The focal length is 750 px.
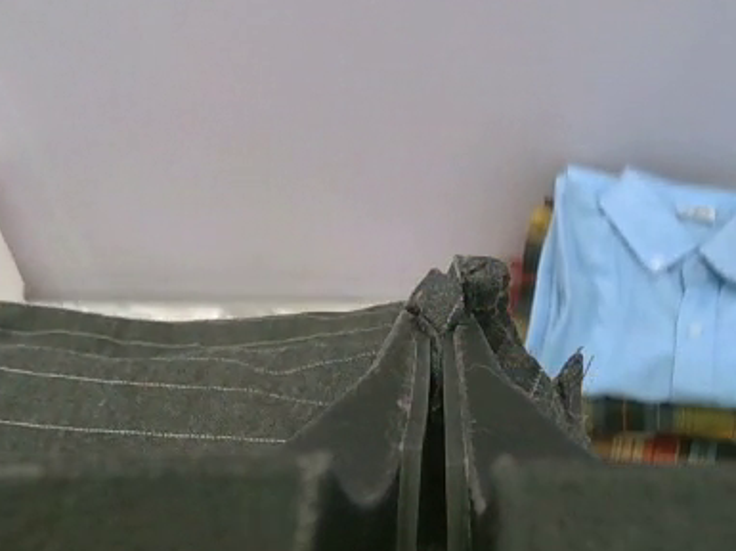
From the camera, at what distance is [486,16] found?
1.974 ft

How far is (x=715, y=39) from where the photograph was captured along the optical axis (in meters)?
0.58

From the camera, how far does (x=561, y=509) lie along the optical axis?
0.03 meters

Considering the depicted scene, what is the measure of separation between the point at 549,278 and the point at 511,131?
0.14 m

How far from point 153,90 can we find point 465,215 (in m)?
0.32

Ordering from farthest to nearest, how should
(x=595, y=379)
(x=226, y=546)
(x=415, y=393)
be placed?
(x=595, y=379) > (x=415, y=393) > (x=226, y=546)

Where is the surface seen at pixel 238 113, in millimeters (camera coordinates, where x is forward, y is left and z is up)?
(705, 119, 150)

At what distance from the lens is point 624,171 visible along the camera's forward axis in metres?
0.66

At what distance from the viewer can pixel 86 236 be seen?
0.85 meters

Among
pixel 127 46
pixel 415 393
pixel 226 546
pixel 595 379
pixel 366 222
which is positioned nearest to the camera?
pixel 226 546

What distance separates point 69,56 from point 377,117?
0.28 meters

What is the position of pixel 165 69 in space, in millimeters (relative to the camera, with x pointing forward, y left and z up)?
(685, 181, 185)

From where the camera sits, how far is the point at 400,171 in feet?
2.37

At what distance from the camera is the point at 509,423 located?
0.293 feet

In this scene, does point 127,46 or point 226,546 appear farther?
point 127,46

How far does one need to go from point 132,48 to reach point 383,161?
244mm

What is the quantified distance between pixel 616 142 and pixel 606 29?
0.11 metres

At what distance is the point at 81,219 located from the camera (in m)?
0.83

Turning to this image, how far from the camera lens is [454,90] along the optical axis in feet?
2.15

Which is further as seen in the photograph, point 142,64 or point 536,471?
point 142,64

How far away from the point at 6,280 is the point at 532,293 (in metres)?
0.56

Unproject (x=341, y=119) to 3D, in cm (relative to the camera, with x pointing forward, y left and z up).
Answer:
(69.3, 2.4, 14.4)

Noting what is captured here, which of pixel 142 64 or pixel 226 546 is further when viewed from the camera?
pixel 142 64
